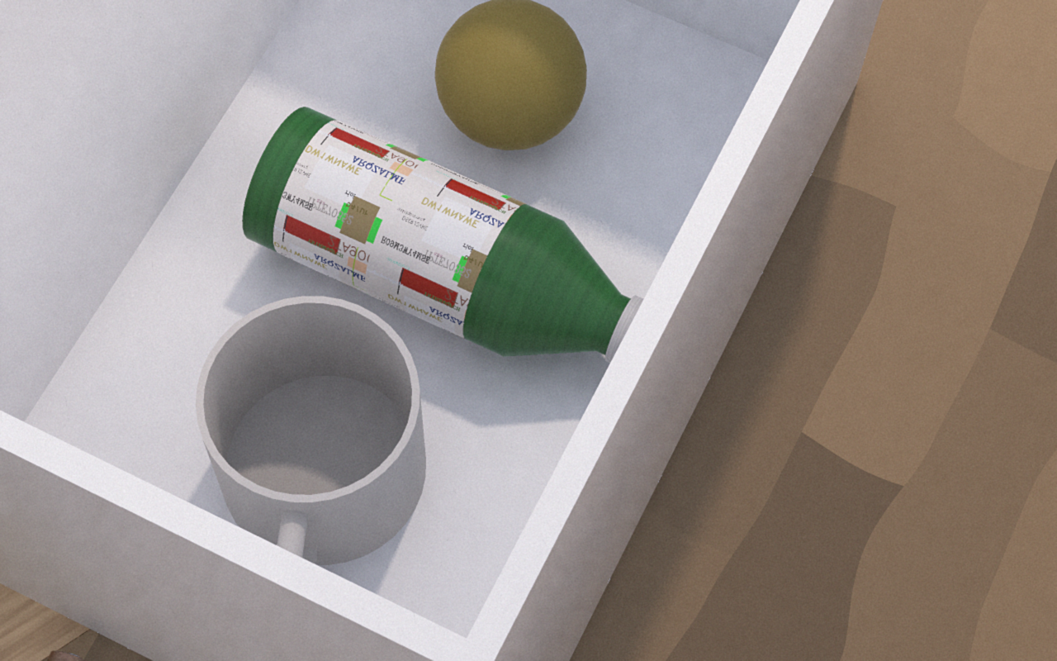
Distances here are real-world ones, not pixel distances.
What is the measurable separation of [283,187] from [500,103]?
99 mm

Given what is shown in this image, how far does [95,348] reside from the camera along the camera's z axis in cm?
85.0

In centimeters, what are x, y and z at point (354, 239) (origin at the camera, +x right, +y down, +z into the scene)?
(-7.1, -3.7, 81.4)

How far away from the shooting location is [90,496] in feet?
1.964

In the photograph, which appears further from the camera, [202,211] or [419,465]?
[202,211]

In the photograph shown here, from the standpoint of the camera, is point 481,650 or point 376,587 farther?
point 376,587

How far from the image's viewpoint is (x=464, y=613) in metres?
0.803

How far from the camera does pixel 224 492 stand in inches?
31.11

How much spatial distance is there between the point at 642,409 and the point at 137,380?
0.906ft

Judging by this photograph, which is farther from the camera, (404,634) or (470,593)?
(470,593)

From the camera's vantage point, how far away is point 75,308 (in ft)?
2.739

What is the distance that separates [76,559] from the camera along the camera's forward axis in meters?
0.693

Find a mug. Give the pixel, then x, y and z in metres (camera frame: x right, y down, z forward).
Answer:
(315, 427), at (-0.090, 0.041, 0.832)

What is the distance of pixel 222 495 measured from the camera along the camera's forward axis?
82.3 centimetres

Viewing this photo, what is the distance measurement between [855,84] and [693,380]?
0.201 m

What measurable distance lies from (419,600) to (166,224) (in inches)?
8.13

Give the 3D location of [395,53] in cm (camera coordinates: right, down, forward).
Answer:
(-6.1, -12.8, 91.4)

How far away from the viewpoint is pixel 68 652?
0.799 meters
